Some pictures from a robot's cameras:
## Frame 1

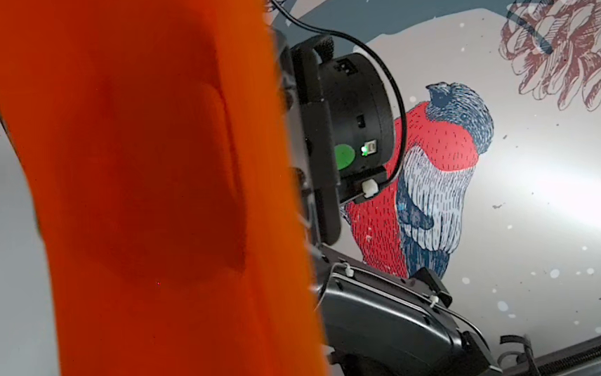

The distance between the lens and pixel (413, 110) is 77.4 cm.
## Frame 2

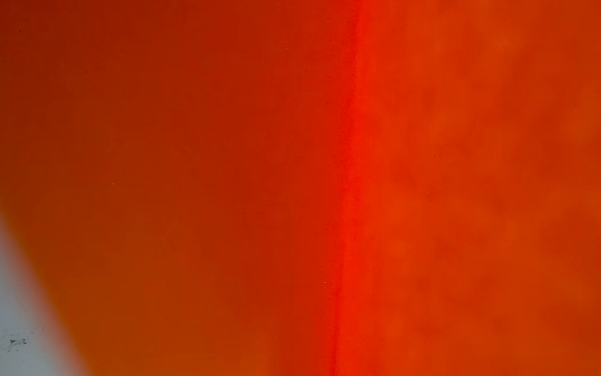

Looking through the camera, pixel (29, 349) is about 51.3 cm away.
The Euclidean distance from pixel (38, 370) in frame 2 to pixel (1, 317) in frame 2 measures 8.2 cm.
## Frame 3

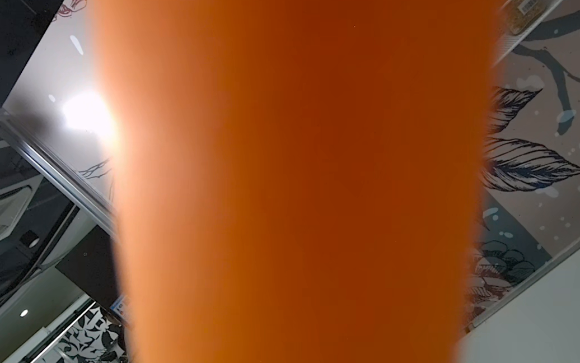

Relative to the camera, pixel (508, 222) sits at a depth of 70.6 cm.
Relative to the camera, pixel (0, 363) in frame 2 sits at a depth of 48.1 cm.
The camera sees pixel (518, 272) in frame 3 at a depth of 72.6 cm.
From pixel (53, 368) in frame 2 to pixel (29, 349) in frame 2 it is 3.6 cm.
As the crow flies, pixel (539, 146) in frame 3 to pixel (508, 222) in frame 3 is 13.7 cm.
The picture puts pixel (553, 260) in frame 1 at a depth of 81.8 cm.
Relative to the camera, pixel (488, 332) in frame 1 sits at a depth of 83.0 cm.
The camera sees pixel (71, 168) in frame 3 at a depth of 79.2 cm.
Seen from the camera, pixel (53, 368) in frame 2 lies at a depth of 51.3 cm.
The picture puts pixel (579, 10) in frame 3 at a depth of 60.7 cm.
